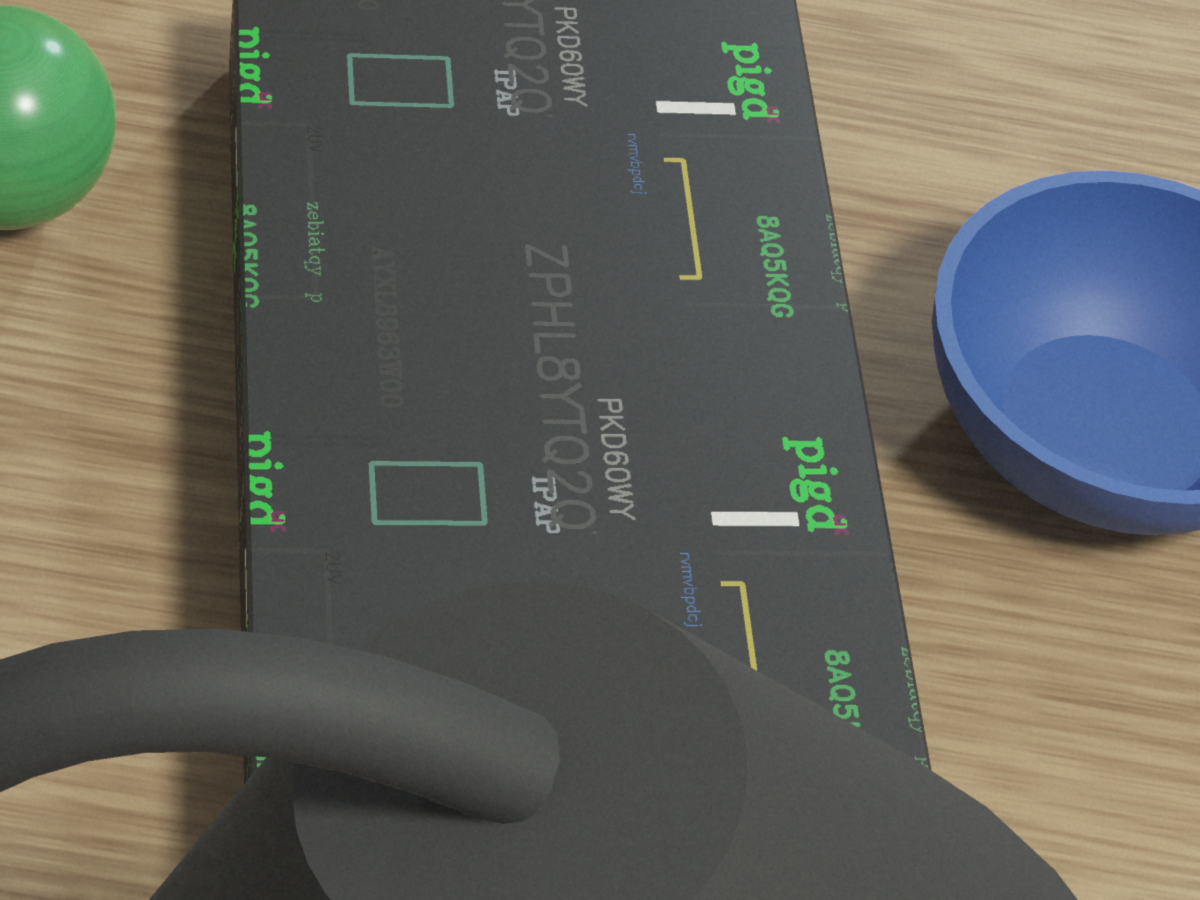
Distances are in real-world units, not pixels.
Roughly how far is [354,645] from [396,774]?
0.262 meters

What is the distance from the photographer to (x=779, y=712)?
28.5 centimetres

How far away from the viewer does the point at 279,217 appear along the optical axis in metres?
0.574

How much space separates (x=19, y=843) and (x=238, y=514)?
7.8 cm

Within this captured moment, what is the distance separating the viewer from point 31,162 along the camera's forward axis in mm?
571

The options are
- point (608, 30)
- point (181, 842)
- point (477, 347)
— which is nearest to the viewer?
point (181, 842)

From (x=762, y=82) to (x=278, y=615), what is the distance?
162mm

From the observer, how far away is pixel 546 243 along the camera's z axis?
0.579 metres

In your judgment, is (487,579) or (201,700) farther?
(487,579)

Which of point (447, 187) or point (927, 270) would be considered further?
point (927, 270)

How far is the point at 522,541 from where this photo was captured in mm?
537

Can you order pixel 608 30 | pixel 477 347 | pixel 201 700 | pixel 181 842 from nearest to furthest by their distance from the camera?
1. pixel 201 700
2. pixel 181 842
3. pixel 477 347
4. pixel 608 30

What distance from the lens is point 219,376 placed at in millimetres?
584

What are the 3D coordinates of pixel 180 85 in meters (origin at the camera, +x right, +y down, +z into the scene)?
(-0.086, -0.074, 0.628)

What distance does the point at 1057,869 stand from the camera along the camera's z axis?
54.2 cm

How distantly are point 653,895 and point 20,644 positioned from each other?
300 millimetres

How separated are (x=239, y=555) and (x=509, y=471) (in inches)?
2.08

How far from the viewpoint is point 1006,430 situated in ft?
1.840

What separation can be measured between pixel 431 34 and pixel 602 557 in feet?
0.421

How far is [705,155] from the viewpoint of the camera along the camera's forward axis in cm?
59.8

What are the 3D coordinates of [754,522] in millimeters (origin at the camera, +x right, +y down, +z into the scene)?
(27, 13, 546)

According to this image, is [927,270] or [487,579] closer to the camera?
[487,579]

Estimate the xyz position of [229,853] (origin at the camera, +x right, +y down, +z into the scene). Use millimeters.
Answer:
(-35, 38, 287)
